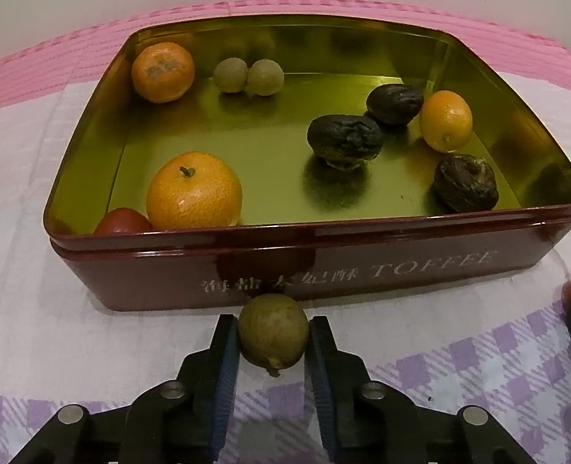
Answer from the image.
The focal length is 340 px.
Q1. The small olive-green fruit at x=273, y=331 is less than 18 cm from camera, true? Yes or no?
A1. Yes.

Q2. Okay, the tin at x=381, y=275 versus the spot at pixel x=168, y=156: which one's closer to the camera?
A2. The tin at x=381, y=275 is closest.

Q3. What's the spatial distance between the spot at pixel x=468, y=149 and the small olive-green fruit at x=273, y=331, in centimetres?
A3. Approximately 18.2 cm.

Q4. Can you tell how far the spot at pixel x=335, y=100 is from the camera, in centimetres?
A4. Depth: 22.1 cm.

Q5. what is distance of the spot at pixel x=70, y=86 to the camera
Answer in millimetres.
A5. Around 233 mm.

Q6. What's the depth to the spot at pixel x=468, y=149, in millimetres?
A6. The depth is 203 mm.

